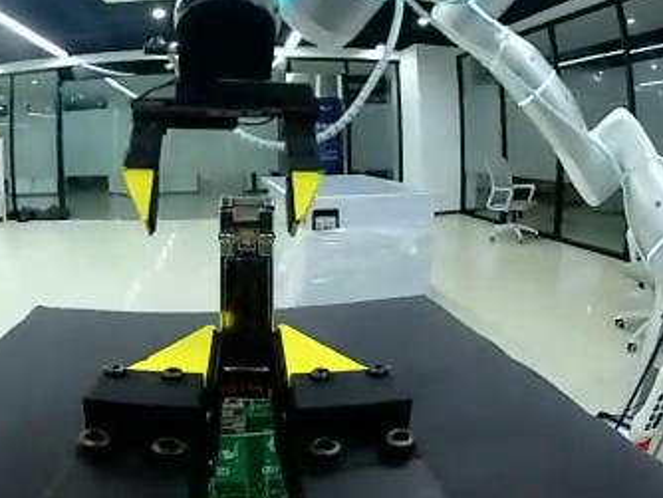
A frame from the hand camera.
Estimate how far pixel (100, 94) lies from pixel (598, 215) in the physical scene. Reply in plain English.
Close to 655 cm.
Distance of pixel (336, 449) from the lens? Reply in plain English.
It's 7 cm away.
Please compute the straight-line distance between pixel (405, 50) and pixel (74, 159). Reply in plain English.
Approximately 479 cm.
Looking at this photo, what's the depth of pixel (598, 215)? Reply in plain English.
It's about 424 cm away.
